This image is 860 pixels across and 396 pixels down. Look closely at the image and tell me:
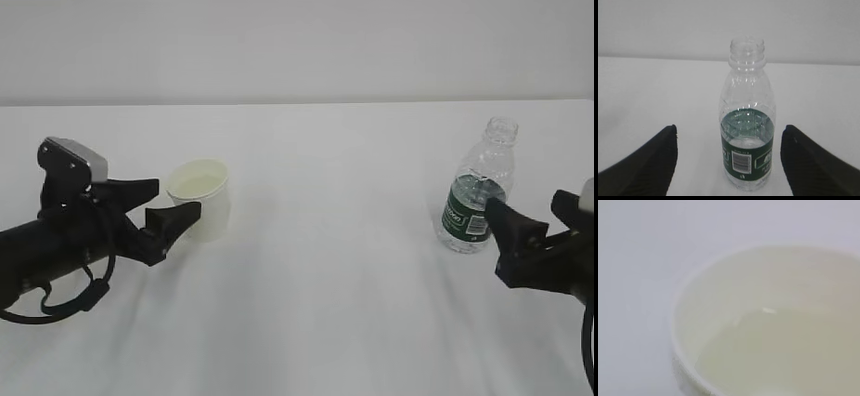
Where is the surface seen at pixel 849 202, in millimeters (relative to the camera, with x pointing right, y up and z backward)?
(102, 82, -390)

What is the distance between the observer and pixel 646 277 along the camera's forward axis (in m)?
0.302

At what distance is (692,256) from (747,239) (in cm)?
4.5

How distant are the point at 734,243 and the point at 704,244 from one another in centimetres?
2.1

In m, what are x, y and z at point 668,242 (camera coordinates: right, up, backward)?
(-0.041, 0.039, -0.339)

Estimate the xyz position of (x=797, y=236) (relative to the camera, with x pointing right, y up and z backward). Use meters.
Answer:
(0.050, 0.046, -0.343)

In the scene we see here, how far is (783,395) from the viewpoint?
0.699ft

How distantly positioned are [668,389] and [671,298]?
75 mm

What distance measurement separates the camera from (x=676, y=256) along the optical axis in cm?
32.2

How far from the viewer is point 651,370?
0.235 metres

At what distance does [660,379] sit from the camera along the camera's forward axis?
22.9cm

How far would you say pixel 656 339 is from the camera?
0.830ft

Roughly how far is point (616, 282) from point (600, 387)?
0.088 meters

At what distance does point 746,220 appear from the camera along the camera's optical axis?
14.34 inches

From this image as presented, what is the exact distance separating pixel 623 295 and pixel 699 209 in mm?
122

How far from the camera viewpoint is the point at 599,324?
0.266 m

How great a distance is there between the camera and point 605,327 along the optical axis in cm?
26.3
